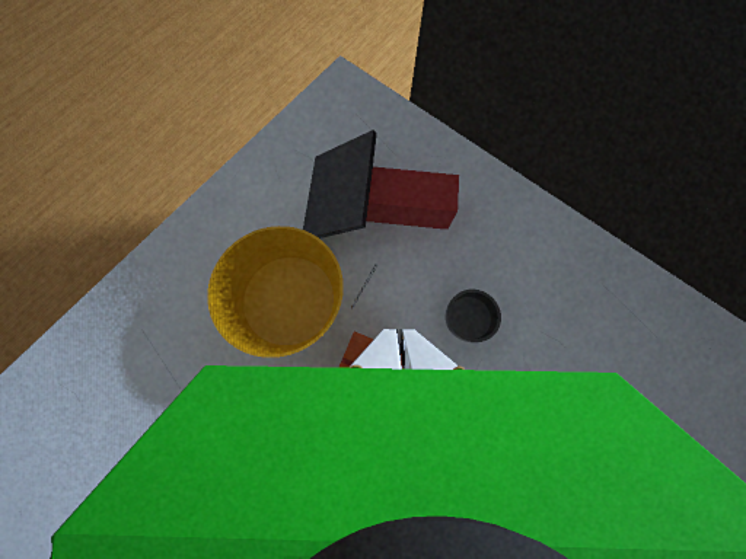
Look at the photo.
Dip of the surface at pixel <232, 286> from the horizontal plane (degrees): 77 deg
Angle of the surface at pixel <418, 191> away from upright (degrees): 90 deg
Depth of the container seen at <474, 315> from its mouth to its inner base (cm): 1.7 centimeters
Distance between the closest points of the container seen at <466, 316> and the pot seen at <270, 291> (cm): 10.9 centimeters
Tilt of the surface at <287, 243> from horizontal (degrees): 77 deg
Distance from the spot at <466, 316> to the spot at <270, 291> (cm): 21.2 centimeters
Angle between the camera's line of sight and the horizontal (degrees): 75 deg
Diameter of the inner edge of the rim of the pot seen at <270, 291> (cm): 11.9 centimeters
